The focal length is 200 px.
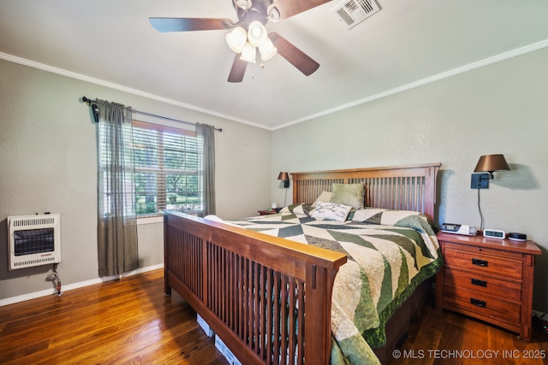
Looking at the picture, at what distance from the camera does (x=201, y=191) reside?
10.6 ft

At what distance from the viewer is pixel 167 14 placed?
1.49 m

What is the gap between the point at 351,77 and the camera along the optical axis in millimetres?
2312

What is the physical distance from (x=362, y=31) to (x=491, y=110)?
1.57 metres

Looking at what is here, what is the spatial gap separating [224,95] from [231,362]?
2.83 m

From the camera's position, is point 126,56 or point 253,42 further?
point 126,56

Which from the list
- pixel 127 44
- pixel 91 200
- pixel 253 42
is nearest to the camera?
pixel 253 42

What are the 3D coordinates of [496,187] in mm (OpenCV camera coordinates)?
(2169, 50, 1949)

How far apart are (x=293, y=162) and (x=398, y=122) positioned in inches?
71.7

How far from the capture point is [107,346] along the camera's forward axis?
1442 mm

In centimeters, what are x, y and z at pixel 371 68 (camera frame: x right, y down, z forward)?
(104, -122, 214)

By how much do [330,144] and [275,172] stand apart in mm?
1351

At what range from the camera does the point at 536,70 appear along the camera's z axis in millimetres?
1792

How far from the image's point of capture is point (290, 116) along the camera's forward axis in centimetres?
361

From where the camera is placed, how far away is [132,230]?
2.58 metres

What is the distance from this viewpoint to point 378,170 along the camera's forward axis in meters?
2.68

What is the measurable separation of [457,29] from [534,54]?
0.88 meters

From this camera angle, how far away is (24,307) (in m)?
1.91

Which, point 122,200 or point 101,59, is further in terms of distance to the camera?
point 122,200

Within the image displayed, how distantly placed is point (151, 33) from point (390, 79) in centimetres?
251

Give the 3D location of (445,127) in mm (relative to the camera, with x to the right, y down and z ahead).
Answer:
(1921, -613, 2234)

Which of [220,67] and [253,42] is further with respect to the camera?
[220,67]

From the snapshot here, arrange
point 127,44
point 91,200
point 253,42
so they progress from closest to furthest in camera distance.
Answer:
1. point 253,42
2. point 127,44
3. point 91,200
